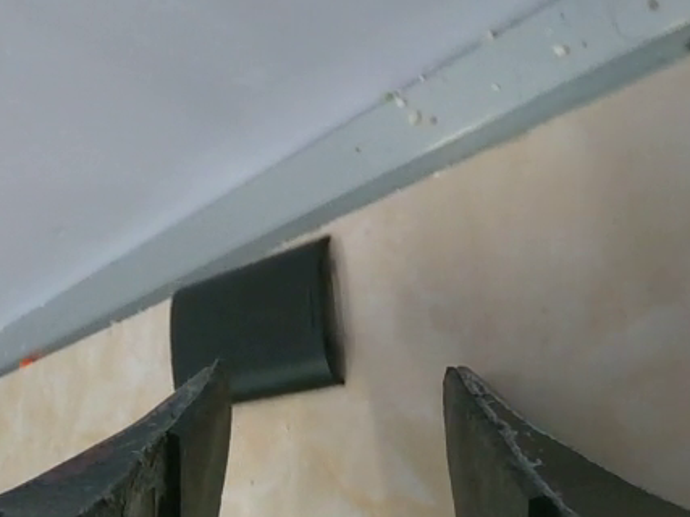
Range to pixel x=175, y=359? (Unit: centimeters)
21.0 cm.
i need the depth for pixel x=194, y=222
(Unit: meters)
0.262 m.
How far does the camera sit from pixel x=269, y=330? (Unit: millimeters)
186 mm.
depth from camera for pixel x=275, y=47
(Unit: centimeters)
17.8 cm.
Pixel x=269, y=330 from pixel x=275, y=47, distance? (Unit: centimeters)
7.3 cm.
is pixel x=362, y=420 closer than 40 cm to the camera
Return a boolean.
True
